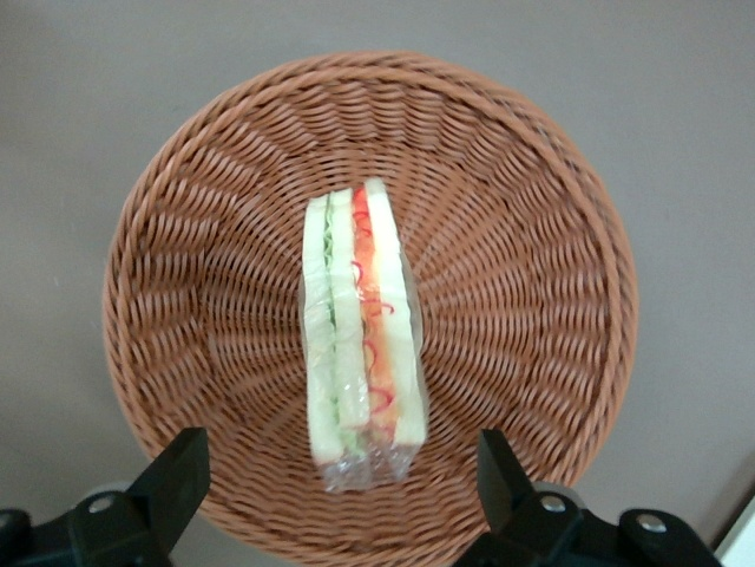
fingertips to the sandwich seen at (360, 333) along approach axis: 4cm
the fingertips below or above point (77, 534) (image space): above
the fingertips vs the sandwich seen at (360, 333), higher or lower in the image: lower
